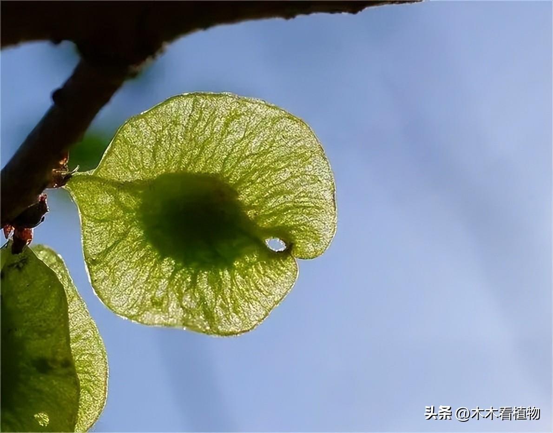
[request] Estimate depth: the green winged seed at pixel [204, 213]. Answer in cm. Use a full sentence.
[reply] Looking through the camera, the green winged seed at pixel [204, 213] is about 5.4 centimetres away.
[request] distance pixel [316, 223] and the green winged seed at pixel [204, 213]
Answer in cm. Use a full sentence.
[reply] The 3D distance between pixel [316, 223] and the green winged seed at pixel [204, 213] comes to 0.6 centimetres.
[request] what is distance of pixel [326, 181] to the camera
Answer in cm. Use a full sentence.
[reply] From where the picture was taken, pixel [326, 181] is about 5.3 centimetres away.
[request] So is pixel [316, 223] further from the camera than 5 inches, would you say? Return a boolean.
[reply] false
